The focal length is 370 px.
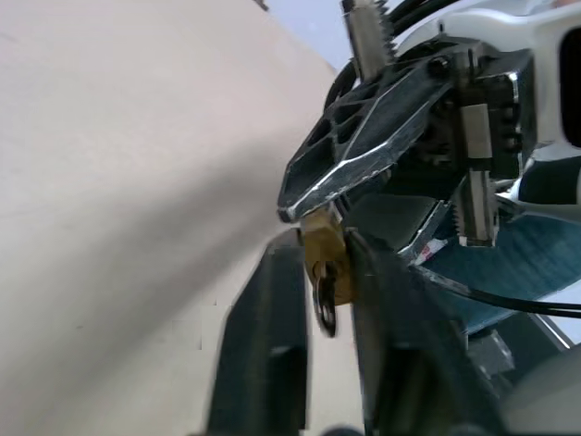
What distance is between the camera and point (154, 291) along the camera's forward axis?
0.670 feet

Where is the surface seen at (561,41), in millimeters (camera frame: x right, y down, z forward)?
(86, -56, 115)

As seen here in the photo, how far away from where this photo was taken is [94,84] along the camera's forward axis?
257 millimetres

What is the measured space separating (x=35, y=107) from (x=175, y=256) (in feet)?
0.398

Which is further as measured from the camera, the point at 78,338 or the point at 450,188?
the point at 78,338

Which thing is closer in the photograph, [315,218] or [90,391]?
[315,218]

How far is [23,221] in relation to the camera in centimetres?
17.7

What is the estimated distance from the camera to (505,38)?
0.123 metres

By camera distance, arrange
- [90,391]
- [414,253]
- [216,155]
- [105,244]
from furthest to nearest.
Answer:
[216,155]
[105,244]
[90,391]
[414,253]

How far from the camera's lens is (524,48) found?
0.120 meters

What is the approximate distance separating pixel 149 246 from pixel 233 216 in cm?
7.5

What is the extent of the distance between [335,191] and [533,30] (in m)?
0.090

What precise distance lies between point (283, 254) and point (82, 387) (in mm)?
136

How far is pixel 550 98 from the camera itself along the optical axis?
122 mm

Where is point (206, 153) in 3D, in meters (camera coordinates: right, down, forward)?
(-0.068, -0.053, 0.299)

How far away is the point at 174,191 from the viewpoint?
25.4 centimetres

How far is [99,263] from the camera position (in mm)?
192

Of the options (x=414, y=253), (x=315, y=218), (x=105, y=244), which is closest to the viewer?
(x=315, y=218)

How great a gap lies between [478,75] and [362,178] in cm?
5.6

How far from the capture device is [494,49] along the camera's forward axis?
0.124m

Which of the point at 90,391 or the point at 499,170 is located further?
the point at 90,391

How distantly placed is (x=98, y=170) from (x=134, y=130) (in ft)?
0.168

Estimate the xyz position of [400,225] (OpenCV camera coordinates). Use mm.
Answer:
(36, 2, 119)
